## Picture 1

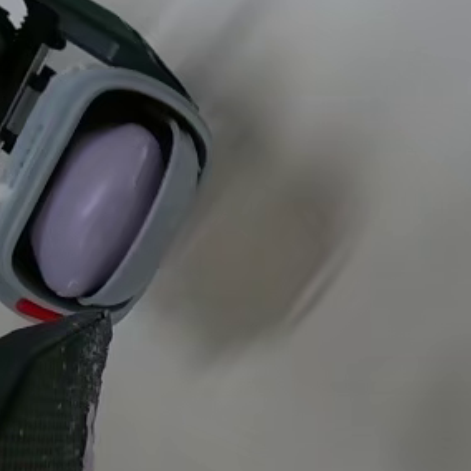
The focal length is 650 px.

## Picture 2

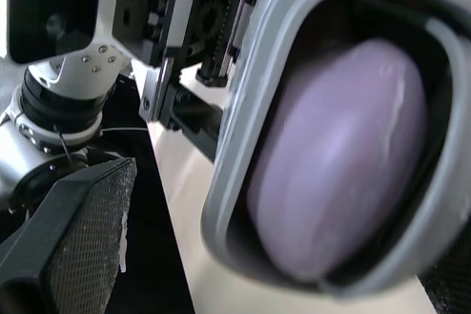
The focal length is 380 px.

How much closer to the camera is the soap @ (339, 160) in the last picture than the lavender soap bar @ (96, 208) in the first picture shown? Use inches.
4.4 inches
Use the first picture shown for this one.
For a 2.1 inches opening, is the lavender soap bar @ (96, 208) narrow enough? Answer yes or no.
yes
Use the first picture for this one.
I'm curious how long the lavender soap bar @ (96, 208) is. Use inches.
1.9 inches
